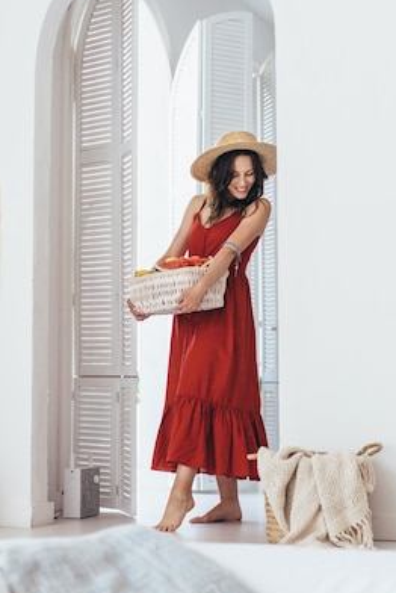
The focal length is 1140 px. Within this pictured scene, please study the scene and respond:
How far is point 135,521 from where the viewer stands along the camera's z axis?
5.05m

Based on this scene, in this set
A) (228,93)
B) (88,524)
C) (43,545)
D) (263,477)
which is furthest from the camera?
(228,93)

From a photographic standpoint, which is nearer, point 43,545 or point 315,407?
point 43,545

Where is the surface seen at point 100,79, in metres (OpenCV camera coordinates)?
(-0.46, -1.03, 5.40)

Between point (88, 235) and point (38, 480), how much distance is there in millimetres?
1200

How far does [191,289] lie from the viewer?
4438 mm

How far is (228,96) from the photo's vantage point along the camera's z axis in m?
6.69

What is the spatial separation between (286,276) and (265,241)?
2.66m

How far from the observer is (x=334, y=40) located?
14.3ft

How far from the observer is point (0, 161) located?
4.95 meters

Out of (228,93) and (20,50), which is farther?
(228,93)

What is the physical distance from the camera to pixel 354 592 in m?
1.81

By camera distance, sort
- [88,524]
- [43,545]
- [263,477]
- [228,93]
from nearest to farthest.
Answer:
1. [43,545]
2. [263,477]
3. [88,524]
4. [228,93]

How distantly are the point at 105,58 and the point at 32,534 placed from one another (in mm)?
2256

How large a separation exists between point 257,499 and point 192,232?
1899 millimetres

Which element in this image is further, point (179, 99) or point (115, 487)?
point (179, 99)

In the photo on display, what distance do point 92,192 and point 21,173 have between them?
0.55 metres

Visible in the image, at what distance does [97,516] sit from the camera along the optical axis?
16.8 feet

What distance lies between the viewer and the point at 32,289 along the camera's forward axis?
482 centimetres

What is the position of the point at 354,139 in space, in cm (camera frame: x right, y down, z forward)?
(59, -59, 430)

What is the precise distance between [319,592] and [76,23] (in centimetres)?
411

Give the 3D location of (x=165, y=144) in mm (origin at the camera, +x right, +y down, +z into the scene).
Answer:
(-206, -964, 7234)

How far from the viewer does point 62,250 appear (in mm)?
5369
